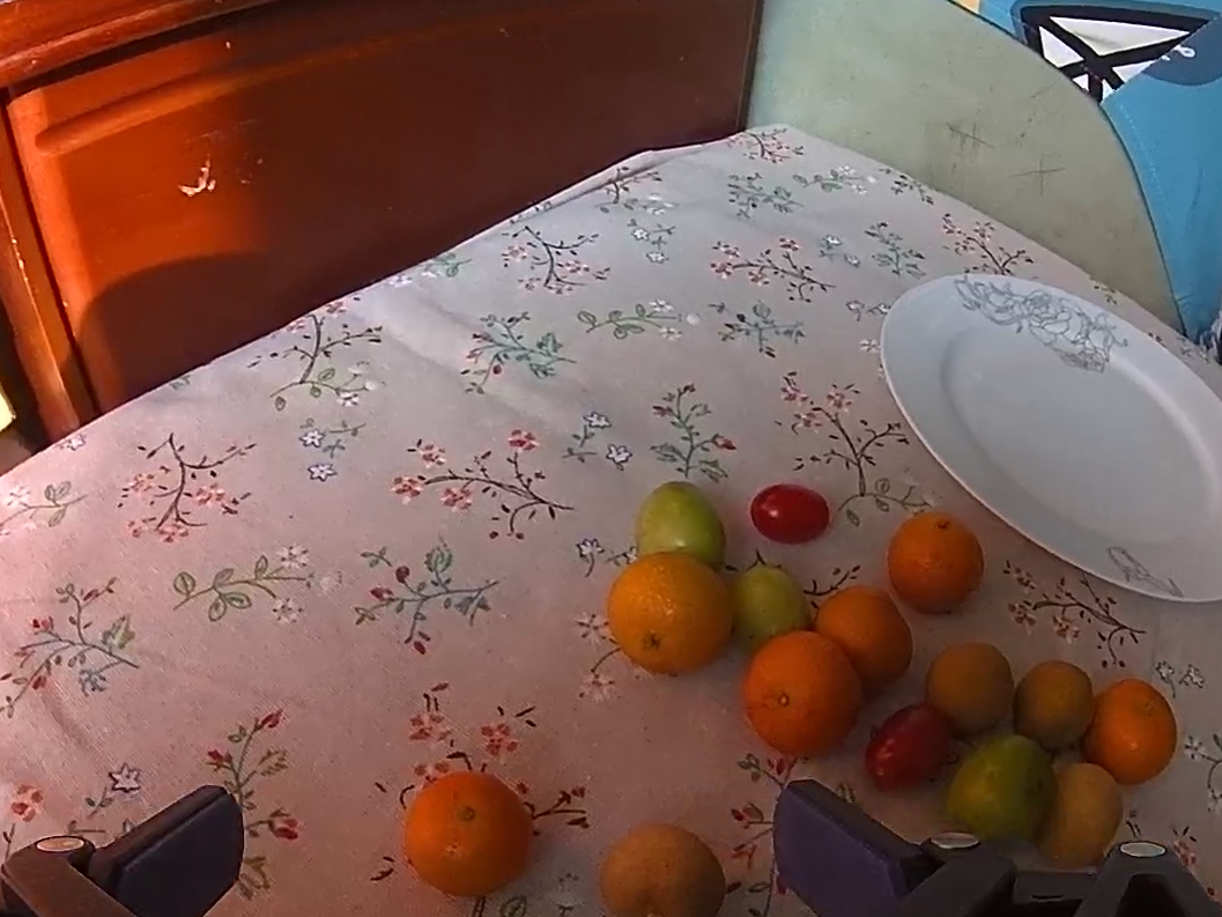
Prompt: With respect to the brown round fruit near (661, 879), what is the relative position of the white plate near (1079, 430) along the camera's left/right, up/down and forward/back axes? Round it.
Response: right: 8 in; up: 5 in; forward: 5 in

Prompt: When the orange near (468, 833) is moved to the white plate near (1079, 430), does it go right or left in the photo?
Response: right

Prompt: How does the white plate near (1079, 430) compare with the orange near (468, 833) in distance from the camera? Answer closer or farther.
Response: farther

